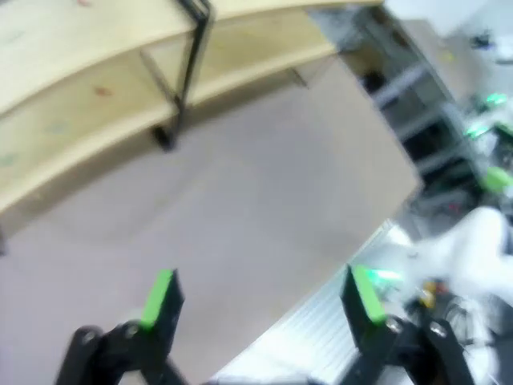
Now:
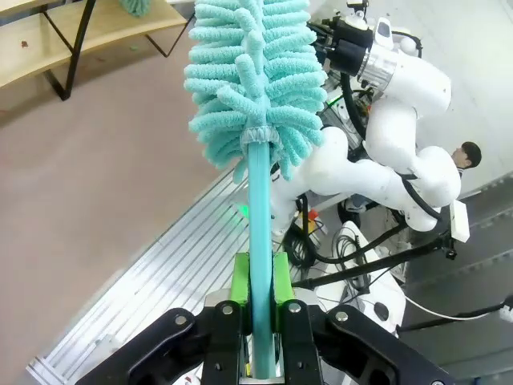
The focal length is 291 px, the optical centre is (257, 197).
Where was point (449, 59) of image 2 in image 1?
out of view
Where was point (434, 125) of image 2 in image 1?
out of view
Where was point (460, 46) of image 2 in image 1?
out of view
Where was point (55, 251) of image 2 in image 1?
hidden
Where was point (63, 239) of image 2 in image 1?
hidden
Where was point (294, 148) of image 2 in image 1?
moved
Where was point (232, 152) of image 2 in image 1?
moved
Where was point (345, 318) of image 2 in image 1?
on the gripper
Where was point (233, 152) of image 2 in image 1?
moved
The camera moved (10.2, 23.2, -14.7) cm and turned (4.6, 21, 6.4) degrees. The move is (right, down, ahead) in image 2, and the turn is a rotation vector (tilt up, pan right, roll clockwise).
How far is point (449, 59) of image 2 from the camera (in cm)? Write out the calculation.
Same point in image 1: out of view, so can't triangulate
Depth by eye ≈ 240.6 cm
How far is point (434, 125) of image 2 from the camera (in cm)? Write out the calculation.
Same point in image 1: out of view, so can't triangulate
Depth by eye ≈ 290.1 cm
